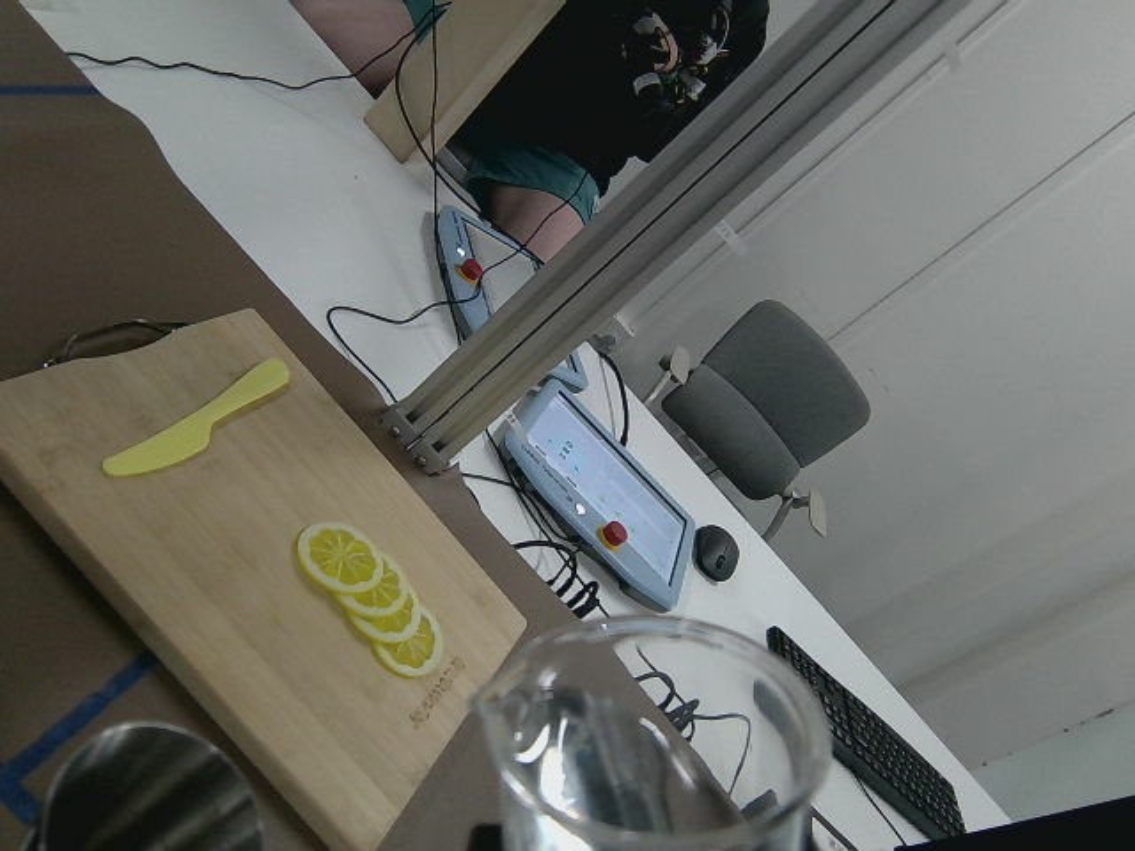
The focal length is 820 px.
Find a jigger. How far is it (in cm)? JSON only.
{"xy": [142, 791], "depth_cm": 18.3}
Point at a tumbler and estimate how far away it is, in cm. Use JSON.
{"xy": [648, 745], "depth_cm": 12.9}
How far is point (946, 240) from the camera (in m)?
2.275
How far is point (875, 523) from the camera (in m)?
2.656
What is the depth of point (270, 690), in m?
0.457
